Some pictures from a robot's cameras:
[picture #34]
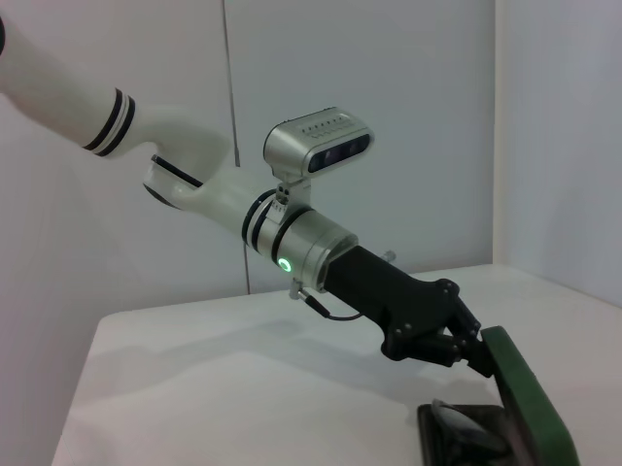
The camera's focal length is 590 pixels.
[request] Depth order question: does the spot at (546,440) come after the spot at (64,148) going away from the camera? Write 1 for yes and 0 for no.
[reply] 0
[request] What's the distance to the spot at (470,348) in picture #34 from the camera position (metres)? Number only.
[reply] 0.439
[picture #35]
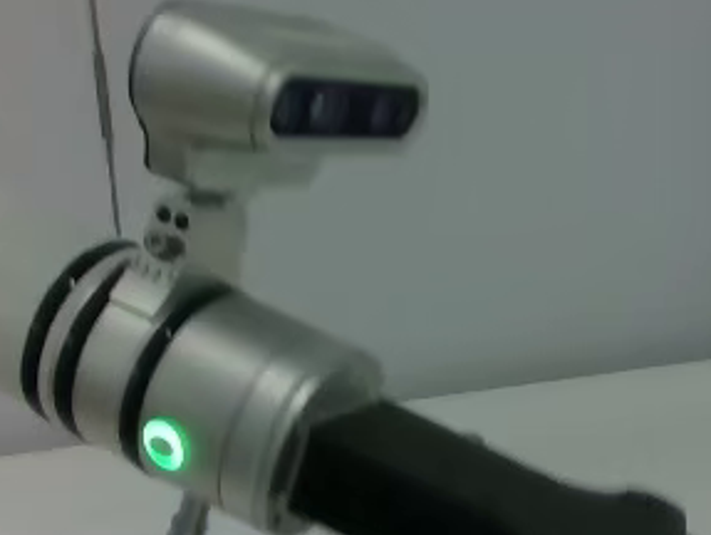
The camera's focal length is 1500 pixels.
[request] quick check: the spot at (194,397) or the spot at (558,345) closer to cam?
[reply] spot at (194,397)
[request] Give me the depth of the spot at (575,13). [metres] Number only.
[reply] 0.860
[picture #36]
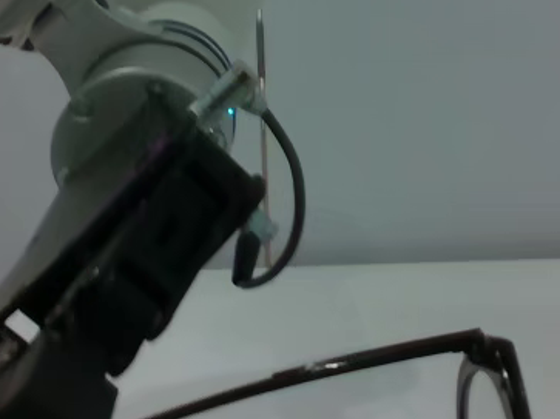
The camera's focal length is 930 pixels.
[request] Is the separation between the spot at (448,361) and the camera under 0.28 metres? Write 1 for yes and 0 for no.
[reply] 0
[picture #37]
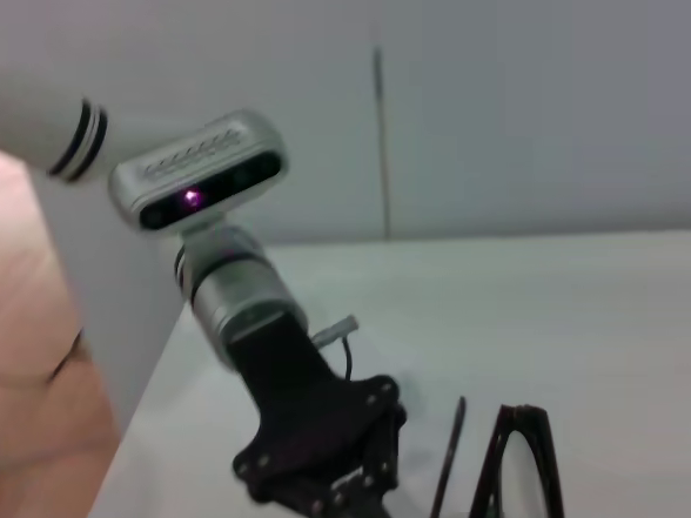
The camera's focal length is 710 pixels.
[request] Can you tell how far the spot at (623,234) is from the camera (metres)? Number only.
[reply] 0.766
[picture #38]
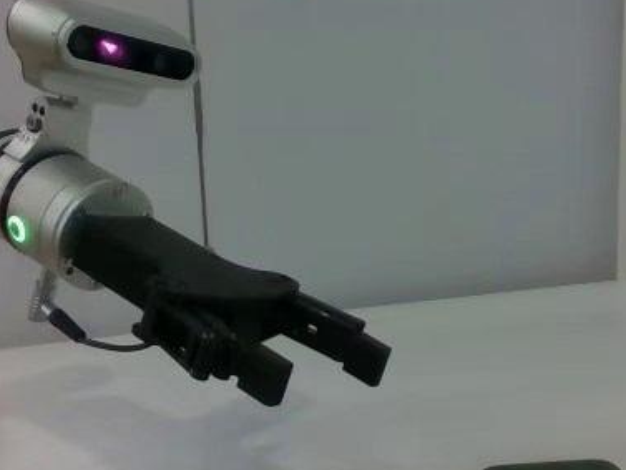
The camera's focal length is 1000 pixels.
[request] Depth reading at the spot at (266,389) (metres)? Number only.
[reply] 0.412
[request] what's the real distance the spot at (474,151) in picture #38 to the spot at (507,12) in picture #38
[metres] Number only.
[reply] 0.126
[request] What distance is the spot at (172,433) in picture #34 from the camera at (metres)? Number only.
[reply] 0.475
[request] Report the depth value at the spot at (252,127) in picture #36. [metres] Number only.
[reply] 0.770
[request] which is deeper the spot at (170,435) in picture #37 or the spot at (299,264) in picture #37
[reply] spot at (299,264) in picture #37
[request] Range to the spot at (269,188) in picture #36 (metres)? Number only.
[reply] 0.793
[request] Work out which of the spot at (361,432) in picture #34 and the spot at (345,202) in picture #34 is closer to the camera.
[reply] spot at (361,432) in picture #34
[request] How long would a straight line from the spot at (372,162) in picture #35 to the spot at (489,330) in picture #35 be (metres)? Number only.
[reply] 0.128
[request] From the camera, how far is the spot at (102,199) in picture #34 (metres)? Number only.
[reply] 0.766
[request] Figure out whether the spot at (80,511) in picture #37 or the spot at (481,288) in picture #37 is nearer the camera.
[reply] spot at (481,288) in picture #37
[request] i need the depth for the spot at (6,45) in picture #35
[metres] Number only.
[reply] 0.776
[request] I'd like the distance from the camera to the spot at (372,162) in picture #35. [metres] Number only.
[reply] 0.846
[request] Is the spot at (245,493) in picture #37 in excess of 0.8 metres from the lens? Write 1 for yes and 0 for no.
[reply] 0
